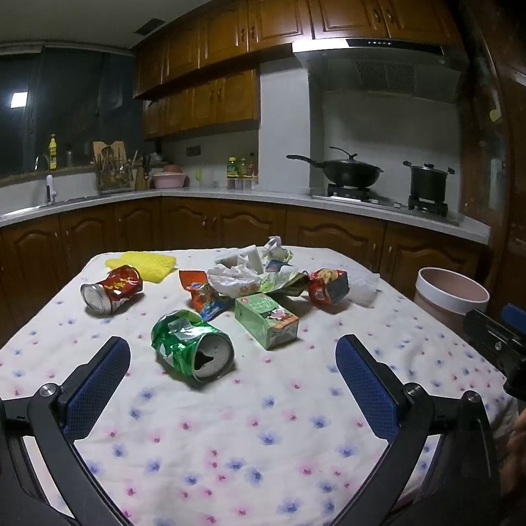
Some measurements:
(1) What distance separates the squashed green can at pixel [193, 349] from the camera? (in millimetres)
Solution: About 218 mm.
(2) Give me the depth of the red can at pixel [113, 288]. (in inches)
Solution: 13.5 in from the camera.
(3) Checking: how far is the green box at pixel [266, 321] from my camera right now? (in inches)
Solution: Estimated at 11.7 in.
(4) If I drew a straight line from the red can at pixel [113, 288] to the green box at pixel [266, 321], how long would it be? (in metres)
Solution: Just about 0.227 m.
